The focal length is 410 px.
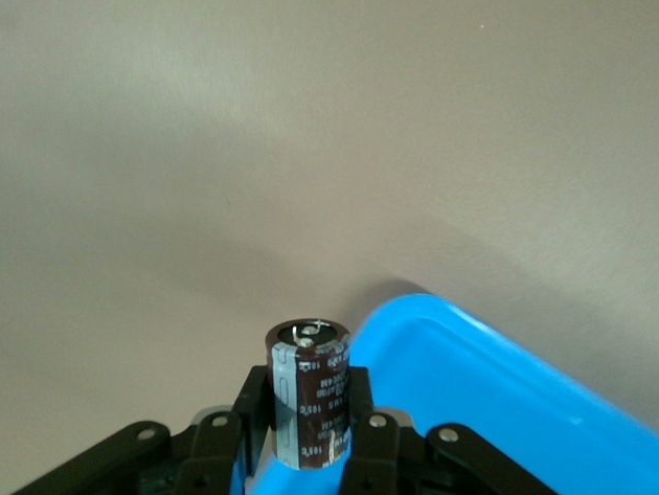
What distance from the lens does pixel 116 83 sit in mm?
278

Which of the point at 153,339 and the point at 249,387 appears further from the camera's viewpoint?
the point at 153,339

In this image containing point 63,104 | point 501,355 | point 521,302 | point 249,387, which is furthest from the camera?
point 63,104

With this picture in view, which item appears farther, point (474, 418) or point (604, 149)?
point (474, 418)

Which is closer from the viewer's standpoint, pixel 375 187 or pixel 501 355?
pixel 501 355

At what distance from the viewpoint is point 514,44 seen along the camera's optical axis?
24.6 centimetres

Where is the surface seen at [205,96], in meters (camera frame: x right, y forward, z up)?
(-0.083, 0.272, 0.101)

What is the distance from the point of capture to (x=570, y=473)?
270 millimetres

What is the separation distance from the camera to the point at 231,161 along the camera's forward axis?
0.275 m

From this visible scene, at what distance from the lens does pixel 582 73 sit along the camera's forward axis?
243mm

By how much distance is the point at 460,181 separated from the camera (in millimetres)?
259

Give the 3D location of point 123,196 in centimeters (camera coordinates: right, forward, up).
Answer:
(-14.5, 28.6, 3.6)

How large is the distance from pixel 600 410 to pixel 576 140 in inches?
6.41

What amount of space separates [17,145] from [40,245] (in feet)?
0.238

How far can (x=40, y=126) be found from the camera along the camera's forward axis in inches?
11.32

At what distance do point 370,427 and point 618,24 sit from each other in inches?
10.76

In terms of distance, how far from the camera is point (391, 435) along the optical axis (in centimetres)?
11.1

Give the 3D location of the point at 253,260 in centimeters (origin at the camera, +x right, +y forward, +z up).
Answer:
(-5.2, 28.1, -0.9)

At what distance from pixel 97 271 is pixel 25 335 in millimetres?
81

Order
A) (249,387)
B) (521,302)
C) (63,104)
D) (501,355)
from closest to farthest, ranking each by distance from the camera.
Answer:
(249,387) < (501,355) < (521,302) < (63,104)

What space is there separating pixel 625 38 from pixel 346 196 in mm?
190

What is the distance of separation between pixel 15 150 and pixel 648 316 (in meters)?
0.446

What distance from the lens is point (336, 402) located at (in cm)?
13.9
